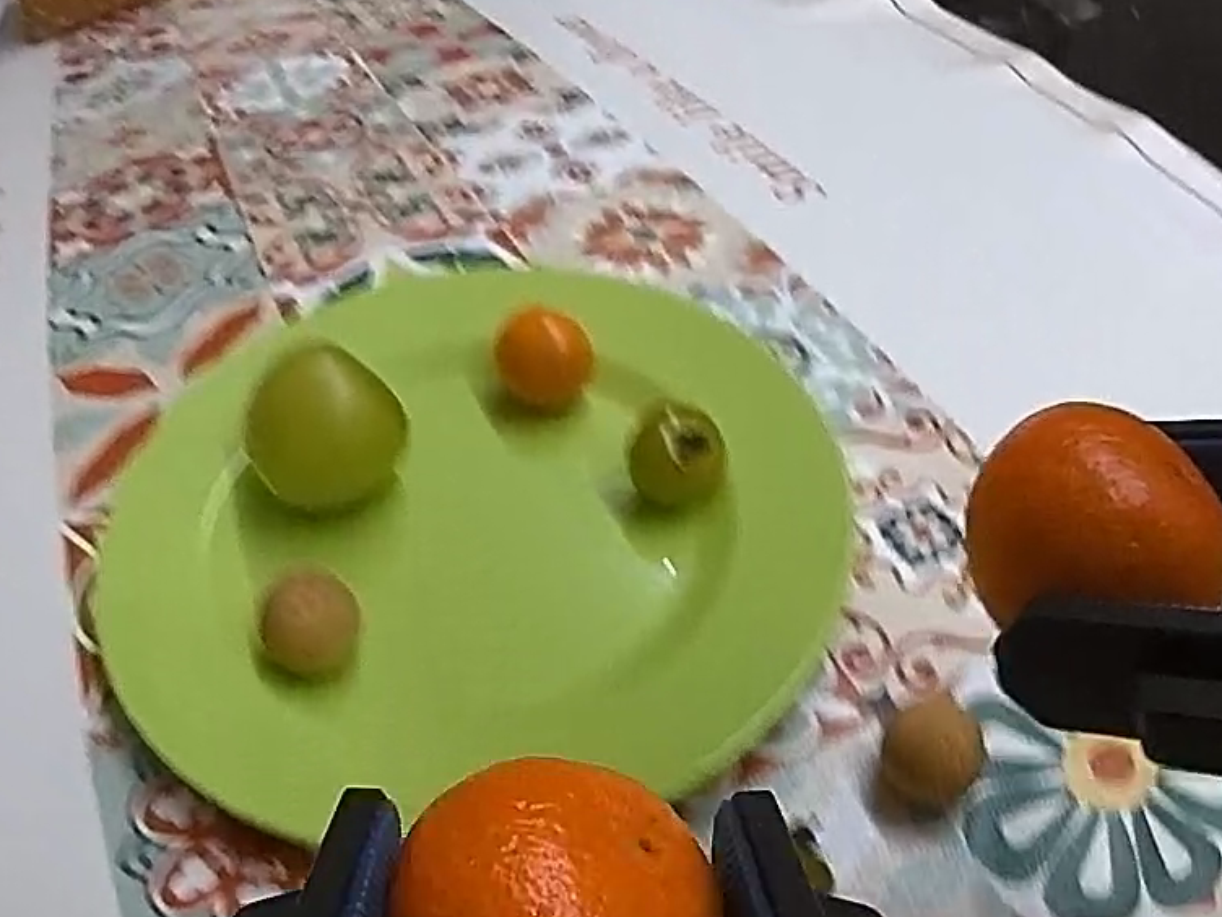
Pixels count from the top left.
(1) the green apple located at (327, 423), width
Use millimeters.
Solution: Close to 47 millimeters.
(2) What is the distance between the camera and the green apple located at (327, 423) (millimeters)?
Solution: Estimated at 272 millimeters.
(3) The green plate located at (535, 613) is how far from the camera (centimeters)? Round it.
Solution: The depth is 27 centimeters.
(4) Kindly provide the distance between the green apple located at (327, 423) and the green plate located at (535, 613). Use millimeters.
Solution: ~78 millimeters
